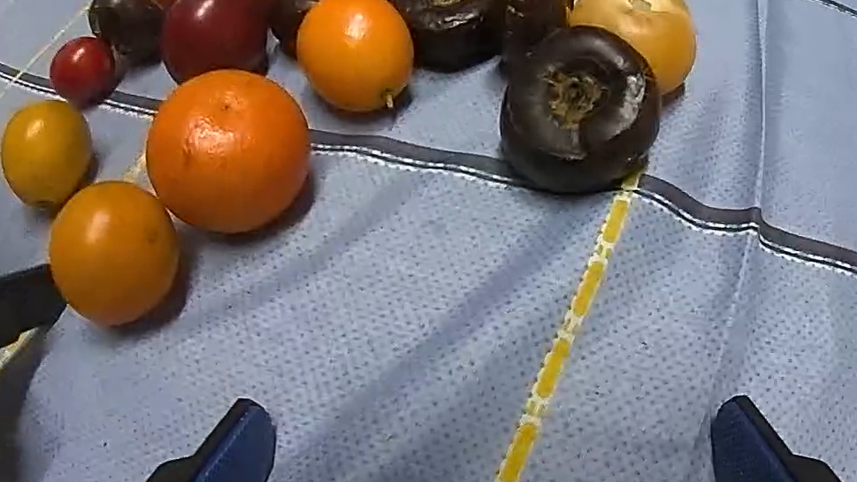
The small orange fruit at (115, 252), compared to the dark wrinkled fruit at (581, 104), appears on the left side in the image.
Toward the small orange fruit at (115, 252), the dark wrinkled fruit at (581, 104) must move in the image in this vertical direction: down.
